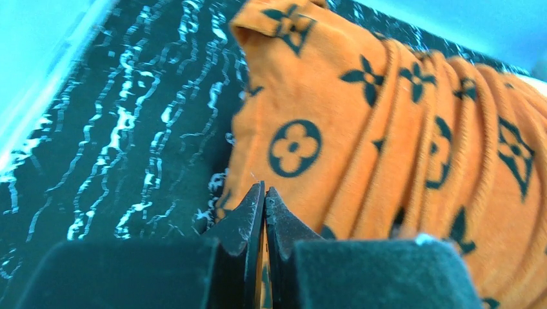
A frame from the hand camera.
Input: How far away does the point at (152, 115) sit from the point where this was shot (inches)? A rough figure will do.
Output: around 16 in
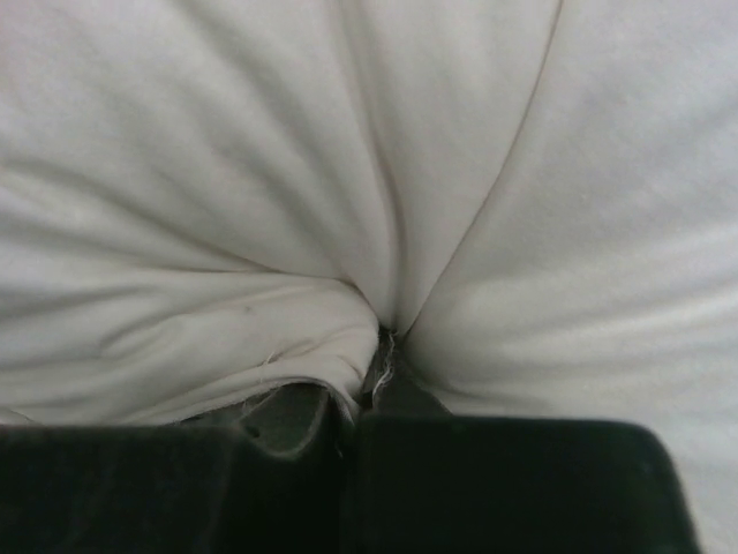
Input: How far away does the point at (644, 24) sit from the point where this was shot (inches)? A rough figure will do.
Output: around 4 in
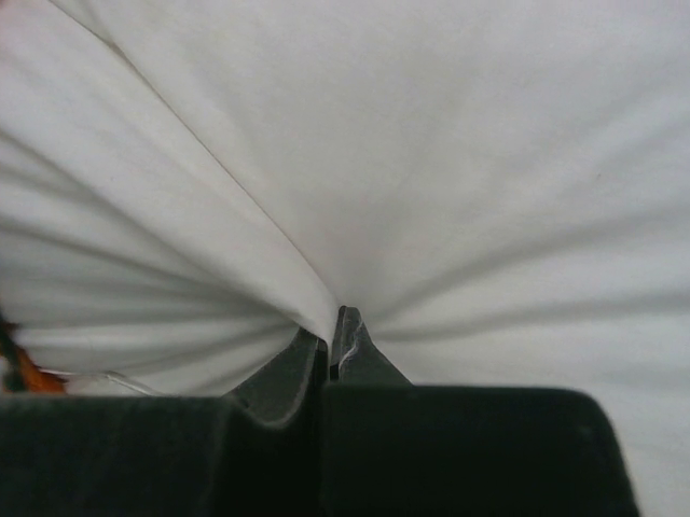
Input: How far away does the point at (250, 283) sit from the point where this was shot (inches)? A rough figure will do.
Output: around 5 in
